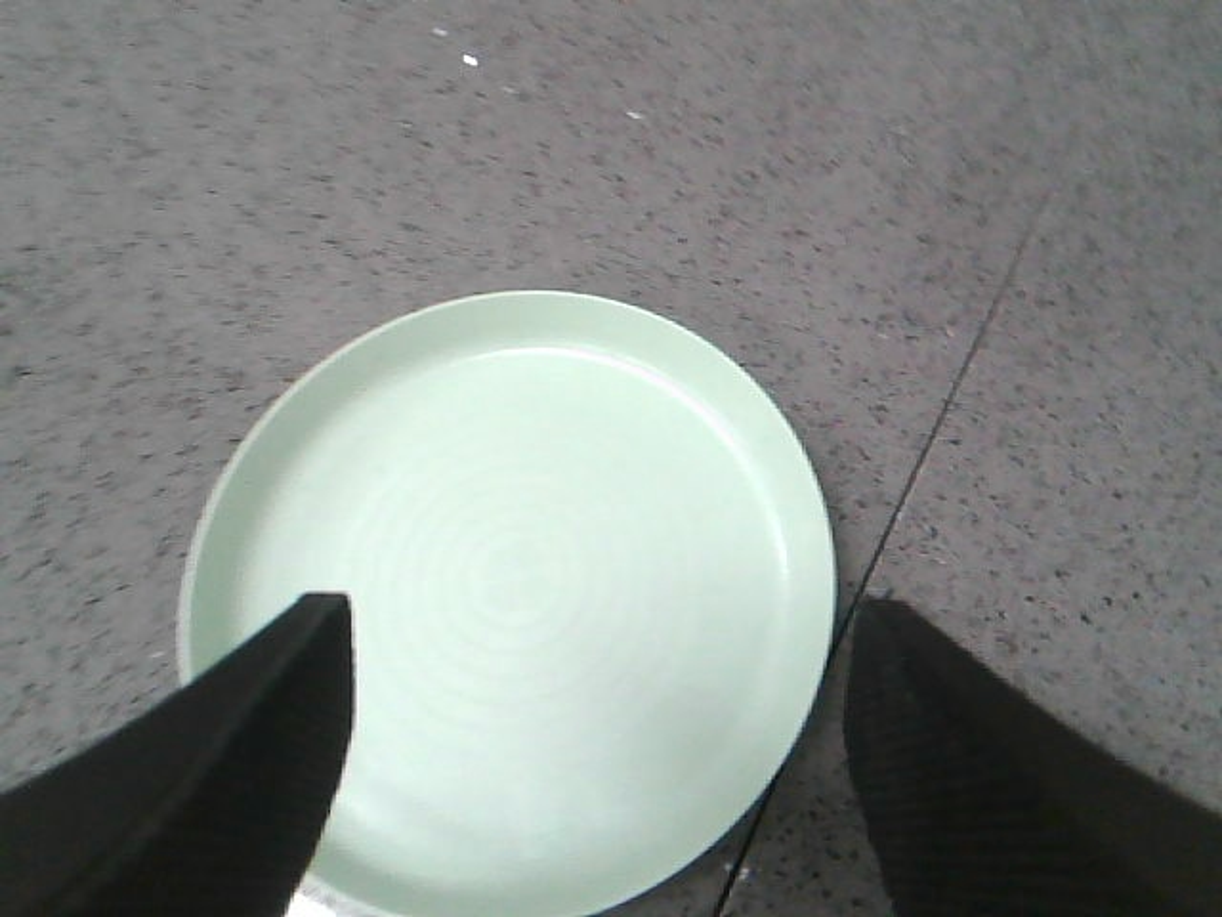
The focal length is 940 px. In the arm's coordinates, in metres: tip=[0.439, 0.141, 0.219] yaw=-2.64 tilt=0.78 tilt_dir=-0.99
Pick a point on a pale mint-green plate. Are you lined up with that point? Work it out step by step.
Pale mint-green plate: at (566, 516)
Spot straight below the gripper: (632, 757)
Offset right in the image ≈ -0.021 m
Offset up in the image ≈ 0.073 m
Image right, in the arm's axes = (cos(yaw), sin(yaw)) = (cos(-2.64), sin(-2.64)) = (-0.877, -0.481)
Image up, in the arm's axes = (-sin(yaw), cos(yaw)) = (0.481, -0.877)
Move = offset right × image right + offset up × image up = -0.021 × (-0.877, -0.481) + 0.073 × (0.481, -0.877) = (0.054, -0.054) m
New position = tip + move = (0.439, 0.141) + (0.054, -0.054) = (0.493, 0.087) m
Distance to move = √(0.054² + (-0.054)²) = 0.076 m
Lined up (within 0.02 m)? 0.076 ≥ 0.02, so no
